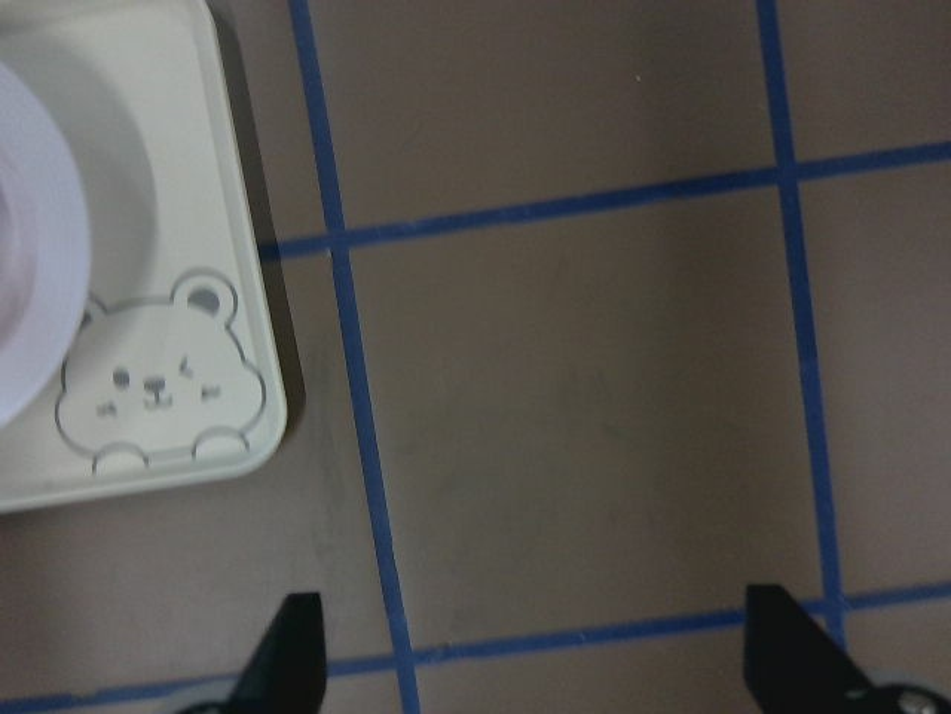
Is the round white plate @ <45, 216> positioned to the left or right of the gripper in this frame? left
Vertical misalignment, gripper frame, to the round white plate @ <45, 216>: how much and which way? up by 11.3 centimeters
The round white plate @ <45, 216> is how far from the camera? 35.4 centimeters
